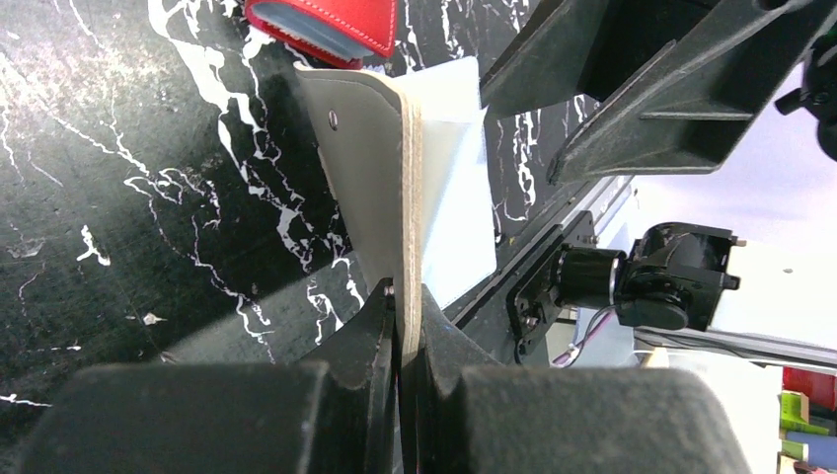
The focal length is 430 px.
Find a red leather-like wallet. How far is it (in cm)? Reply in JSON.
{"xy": [341, 30], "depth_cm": 19.1}
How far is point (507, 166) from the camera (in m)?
0.371
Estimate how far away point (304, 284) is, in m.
0.223
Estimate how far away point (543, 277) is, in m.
0.419
